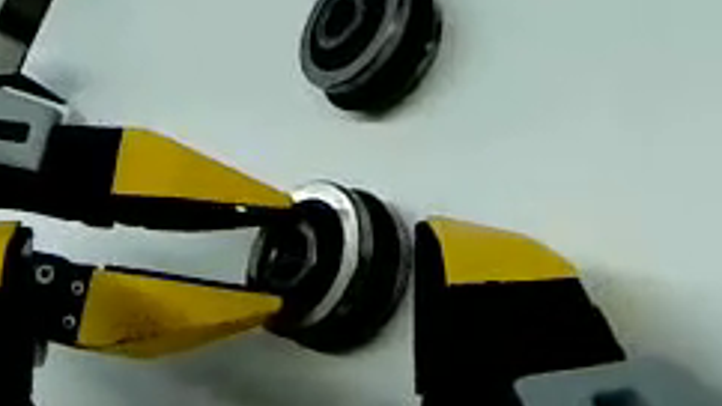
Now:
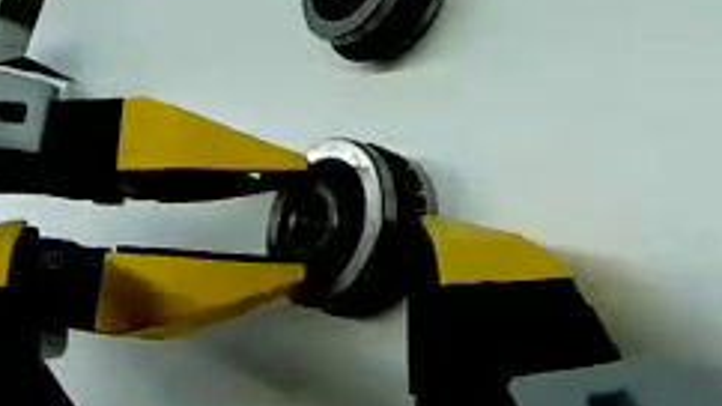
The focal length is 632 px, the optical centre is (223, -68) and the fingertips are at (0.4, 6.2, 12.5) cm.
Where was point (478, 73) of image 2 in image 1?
[466, 125]
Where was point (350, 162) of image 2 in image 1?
[332, 204]
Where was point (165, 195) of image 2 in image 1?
[153, 222]
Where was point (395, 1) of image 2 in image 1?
[388, 56]
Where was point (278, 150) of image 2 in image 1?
[266, 188]
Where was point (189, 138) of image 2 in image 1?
[182, 170]
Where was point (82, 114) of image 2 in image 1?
[82, 140]
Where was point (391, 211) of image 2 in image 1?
[367, 250]
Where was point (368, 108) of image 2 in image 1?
[355, 155]
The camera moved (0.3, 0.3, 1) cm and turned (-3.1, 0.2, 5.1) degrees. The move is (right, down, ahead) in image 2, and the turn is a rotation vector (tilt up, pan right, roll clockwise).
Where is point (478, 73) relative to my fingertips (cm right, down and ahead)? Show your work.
Match in image 1: (466, 125)
Lens distortion: too large to triangulate
Depth ≈ 13.8 cm
Right of the camera ≈ 6.0 cm
Down from the camera ≈ 3.3 cm
Offset = (right, down, depth) - fingertips = (6.0, 3.3, 13.8) - (0.4, 6.2, 12.5) = (5.6, -2.9, 1.3) cm
Is that point where the fingertips would close? no
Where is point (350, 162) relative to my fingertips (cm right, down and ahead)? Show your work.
Match in image 1: (332, 204)
Lens distortion: too large to triangulate
Depth ≈ 13.6 cm
Right of the camera ≈ 2.9 cm
Down from the camera ≈ 5.3 cm
Offset = (right, down, depth) - fingertips = (2.9, 5.3, 13.6) - (0.4, 6.2, 12.5) = (2.5, -0.9, 1.1) cm
Is that point where the fingertips would close? maybe
